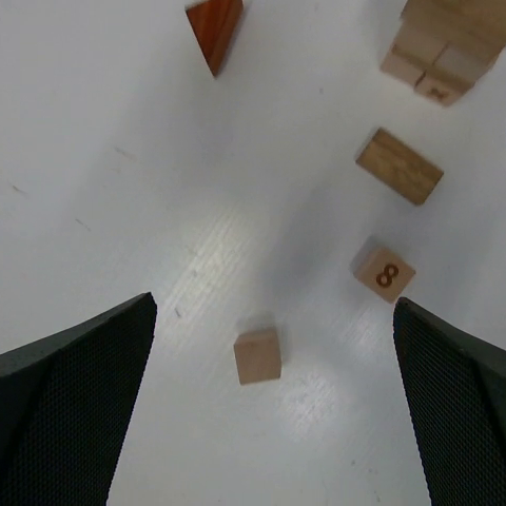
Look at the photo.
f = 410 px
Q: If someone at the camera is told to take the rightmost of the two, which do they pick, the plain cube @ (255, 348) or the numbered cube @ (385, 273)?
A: The numbered cube.
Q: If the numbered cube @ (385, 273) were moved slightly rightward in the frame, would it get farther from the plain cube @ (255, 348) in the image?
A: Yes.
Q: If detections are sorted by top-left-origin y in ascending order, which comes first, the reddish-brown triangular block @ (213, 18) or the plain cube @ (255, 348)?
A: The reddish-brown triangular block.
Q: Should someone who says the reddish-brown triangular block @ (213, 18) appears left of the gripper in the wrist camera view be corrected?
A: No.
